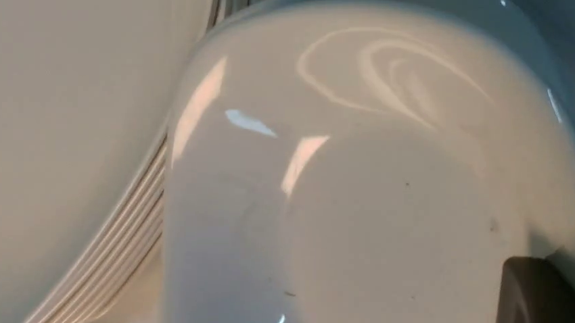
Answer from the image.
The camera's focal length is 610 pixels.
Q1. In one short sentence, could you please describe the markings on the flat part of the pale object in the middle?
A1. It has a few small, dark specks scattered on it.

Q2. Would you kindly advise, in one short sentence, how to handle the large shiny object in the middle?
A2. Please grip it gently but securely, as its glossy surface may be slippery.

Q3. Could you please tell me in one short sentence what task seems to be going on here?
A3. The gripper seems to be handling or reaching for smooth, pale dishware.

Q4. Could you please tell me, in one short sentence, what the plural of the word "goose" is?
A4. The plural of "goose" is "geese".

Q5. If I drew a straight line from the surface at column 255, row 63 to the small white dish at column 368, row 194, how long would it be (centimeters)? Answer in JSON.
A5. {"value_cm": 4.8}

